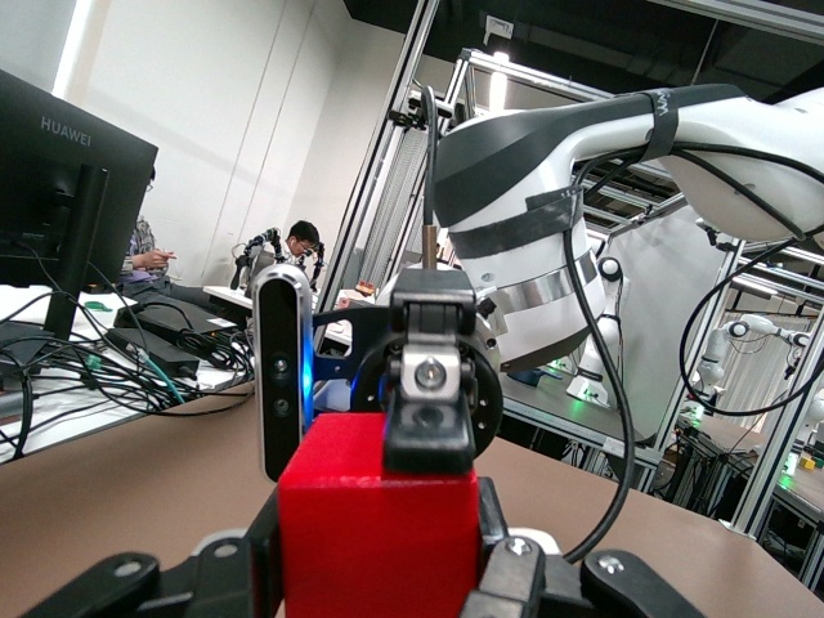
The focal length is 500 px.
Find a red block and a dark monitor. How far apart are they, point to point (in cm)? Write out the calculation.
Red block: pixel (379, 543), depth ~ 12.0 cm
Dark monitor: pixel (75, 174), depth ~ 88.5 cm
Gap across the image ~ 67.5 cm
Depth gap = 88.5 - 12.0 = 76.5 cm
Straight-line distance = sqrt(gap across the image**2 + depth gap**2) = sqrt(67.5**2 + 76.5**2) = 102.0 cm
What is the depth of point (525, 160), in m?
0.364
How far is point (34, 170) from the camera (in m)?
0.806
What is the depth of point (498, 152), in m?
0.363
